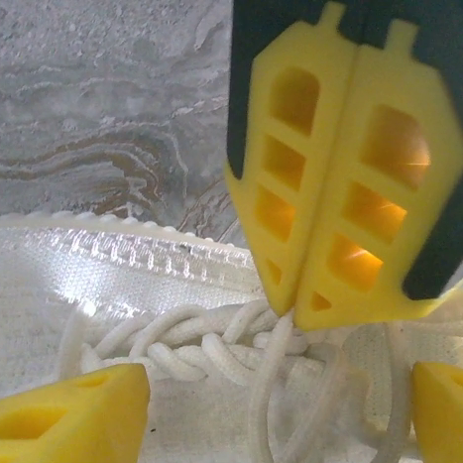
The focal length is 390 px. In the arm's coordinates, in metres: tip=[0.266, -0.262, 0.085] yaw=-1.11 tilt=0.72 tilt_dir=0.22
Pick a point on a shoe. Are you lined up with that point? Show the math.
Shoe: pixel (62, 294)
Where the gripper would land if lowered vertically: (278, 384)
Offset right in the image ≈ -0.062 m
Offset up in the image ≈ 0.024 m
Image right, in the arm's axes = (cos(yaw), sin(yaw)) = (cos(-1.11), sin(-1.11)) = (0.445, -0.896)
Image up, in the arm's axes = (-sin(yaw), cos(yaw)) = (0.896, 0.445)
Move = offset right × image right + offset up × image up = -0.062 × (0.445, -0.896) + 0.024 × (0.896, 0.445) = (-0.006, 0.066) m
New position = tip + move = (0.266, -0.262) + (-0.006, 0.066) = (0.260, -0.196) m
Distance to move = √((-0.006)² + 0.066²) = 0.066 m
Lined up (within 0.02 m)? 0.066 ≥ 0.02, so no
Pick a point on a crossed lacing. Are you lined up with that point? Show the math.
Crossed lacing: pixel (252, 366)
Where the gripper would land if lowered vertically: (278, 384)
Offset right in the image ≈ -0.005 m
Offset up in the image ≈ 0.004 m
Image right, in the arm's axes = (cos(yaw), sin(yaw)) = (cos(-1.11), sin(-1.11)) = (0.445, -0.896)
Image up, in the arm's axes = (-sin(yaw), cos(yaw)) = (0.896, 0.445)
Move = offset right × image right + offset up × image up = -0.005 × (0.445, -0.896) + 0.004 × (0.896, 0.445) = (0.001, 0.006) m
New position = tip + move = (0.266, -0.262) + (0.001, 0.006) = (0.267, -0.256) m
Distance to move = √(0.001² + 0.006²) = 0.006 m
Lined up (within 0.02 m)? 0.006 < 0.02, so yes
